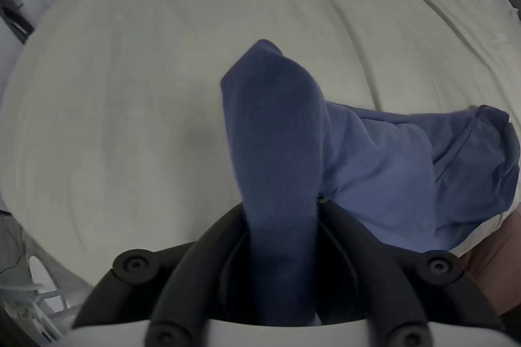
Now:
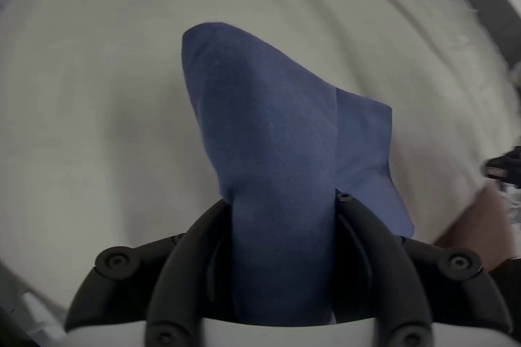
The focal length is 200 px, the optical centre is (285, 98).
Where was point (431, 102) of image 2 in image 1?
[460, 103]
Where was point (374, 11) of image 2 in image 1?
[393, 3]
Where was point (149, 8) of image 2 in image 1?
[163, 8]
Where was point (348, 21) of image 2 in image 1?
[358, 12]
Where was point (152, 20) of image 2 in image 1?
[163, 17]
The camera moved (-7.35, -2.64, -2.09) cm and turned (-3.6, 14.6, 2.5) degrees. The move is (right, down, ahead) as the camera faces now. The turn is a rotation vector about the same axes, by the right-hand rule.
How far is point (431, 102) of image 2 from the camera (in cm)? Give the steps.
Same point in image 1: (460, 103)
Lens distortion: too large to triangulate
Depth by eye ≈ 31.2 cm
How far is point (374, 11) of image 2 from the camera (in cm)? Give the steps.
Same point in image 1: (393, 3)
Lens distortion: too large to triangulate
Depth by eye ≈ 36.4 cm
